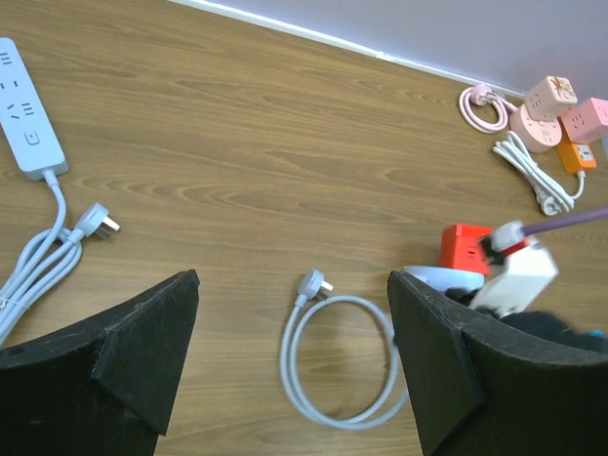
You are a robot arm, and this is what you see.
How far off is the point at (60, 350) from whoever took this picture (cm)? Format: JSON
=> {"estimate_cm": 7.4}
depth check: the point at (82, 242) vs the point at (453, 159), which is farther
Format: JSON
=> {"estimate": "point at (453, 159)"}
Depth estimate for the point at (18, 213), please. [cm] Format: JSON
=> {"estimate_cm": 40.9}
